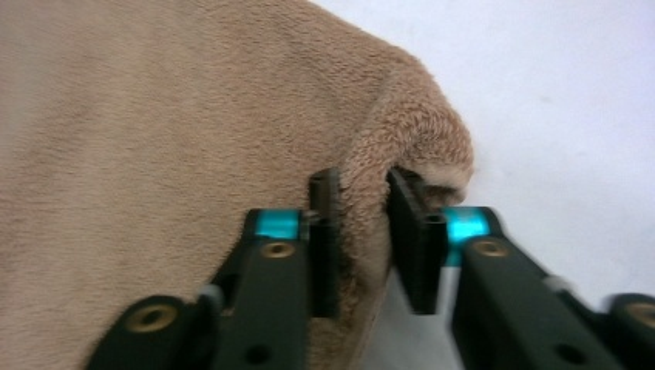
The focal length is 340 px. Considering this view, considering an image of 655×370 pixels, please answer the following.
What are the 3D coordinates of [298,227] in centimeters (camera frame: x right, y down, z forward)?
(-0.7, 1.0, 7.9)

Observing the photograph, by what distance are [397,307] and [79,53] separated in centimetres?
18.8

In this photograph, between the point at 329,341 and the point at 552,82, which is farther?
the point at 552,82

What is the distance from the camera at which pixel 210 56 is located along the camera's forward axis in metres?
0.143

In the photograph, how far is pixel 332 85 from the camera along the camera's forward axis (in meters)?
0.119

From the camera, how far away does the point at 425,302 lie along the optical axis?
7.8cm

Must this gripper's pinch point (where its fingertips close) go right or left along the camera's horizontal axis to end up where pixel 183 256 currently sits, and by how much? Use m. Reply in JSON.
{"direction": "left", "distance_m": 0.054}

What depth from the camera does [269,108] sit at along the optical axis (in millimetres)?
123

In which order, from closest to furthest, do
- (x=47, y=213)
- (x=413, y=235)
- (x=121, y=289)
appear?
1. (x=413, y=235)
2. (x=121, y=289)
3. (x=47, y=213)

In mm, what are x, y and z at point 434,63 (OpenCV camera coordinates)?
(43, -48, 134)

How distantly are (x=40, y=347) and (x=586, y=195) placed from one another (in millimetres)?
170

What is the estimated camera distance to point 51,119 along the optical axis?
0.149m

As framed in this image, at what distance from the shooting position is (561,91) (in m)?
0.118

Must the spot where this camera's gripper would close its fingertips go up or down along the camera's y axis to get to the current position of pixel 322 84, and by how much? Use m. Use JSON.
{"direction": "up", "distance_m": 0.043}

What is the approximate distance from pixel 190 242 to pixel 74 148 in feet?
0.252

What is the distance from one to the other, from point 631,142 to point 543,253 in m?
0.049

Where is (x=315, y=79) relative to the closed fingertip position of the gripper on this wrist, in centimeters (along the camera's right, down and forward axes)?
(-1.3, -4.5, 1.0)

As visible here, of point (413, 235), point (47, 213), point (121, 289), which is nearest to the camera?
point (413, 235)

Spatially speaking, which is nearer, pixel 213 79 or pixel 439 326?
pixel 439 326

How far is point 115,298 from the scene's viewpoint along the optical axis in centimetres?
10.2

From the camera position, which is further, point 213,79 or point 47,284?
point 213,79

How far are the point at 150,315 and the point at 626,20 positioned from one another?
180 millimetres

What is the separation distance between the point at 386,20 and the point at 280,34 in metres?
0.049

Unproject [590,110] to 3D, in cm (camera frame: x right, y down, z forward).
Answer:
(9.0, -2.5, 11.4)

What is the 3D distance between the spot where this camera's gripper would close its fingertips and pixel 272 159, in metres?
0.031

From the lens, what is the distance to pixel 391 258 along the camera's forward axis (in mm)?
90

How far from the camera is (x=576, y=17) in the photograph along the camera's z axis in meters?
0.131
